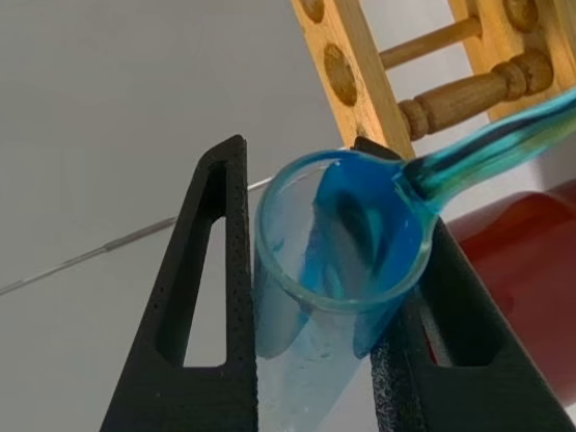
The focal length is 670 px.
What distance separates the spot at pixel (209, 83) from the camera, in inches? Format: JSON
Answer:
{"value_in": 16.4}
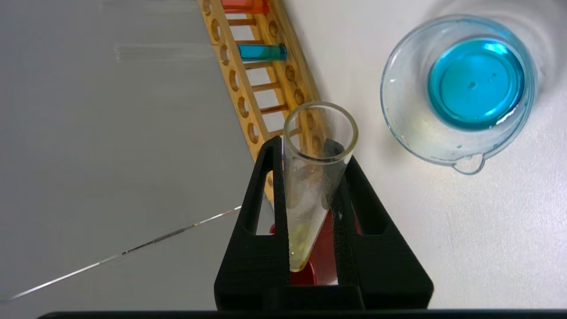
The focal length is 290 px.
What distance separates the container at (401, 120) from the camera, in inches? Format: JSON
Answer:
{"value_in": 9.4}
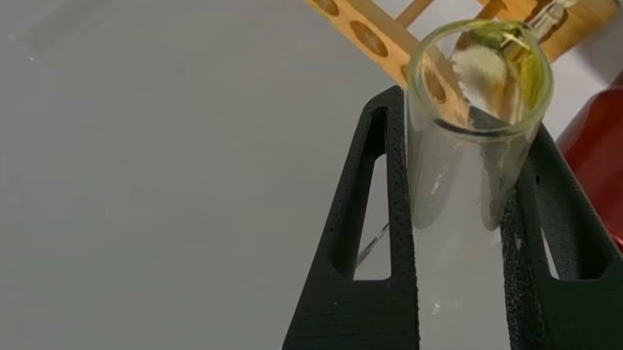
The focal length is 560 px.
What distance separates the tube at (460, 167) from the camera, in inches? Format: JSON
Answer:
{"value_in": 3.7}
